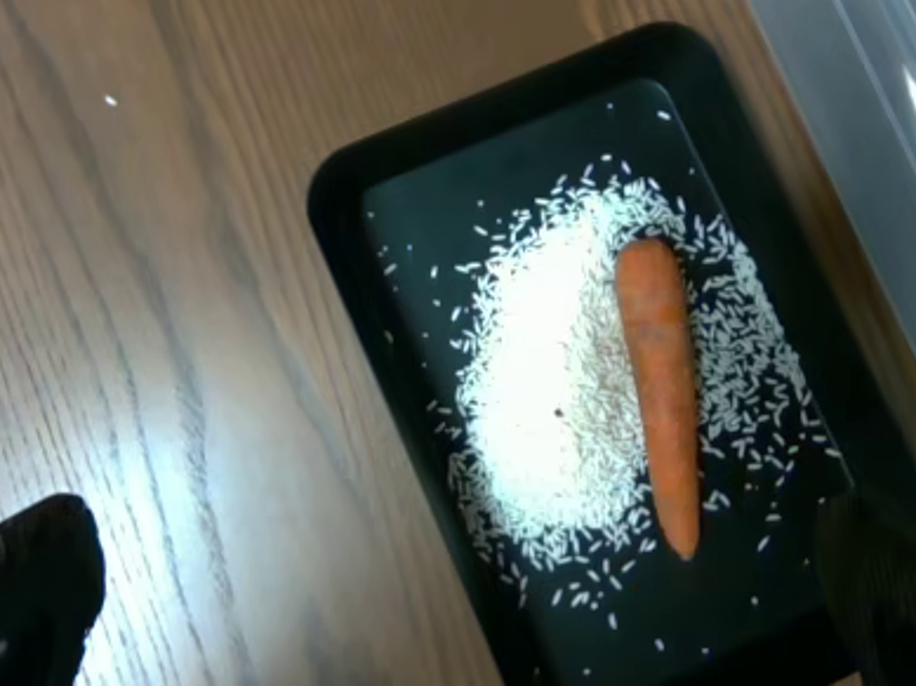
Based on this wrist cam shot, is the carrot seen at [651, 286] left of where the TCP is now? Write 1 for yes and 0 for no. 0
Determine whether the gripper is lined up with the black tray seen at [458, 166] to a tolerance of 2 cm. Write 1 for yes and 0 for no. 0
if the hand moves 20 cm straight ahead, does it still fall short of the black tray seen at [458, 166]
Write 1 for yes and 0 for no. 1
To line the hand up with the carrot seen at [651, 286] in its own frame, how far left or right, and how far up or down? right by 8.3 cm, then down by 8.0 cm
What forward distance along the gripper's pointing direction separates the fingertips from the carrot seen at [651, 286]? ~21.8 cm
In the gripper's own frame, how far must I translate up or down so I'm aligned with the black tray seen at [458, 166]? down by 4.3 cm
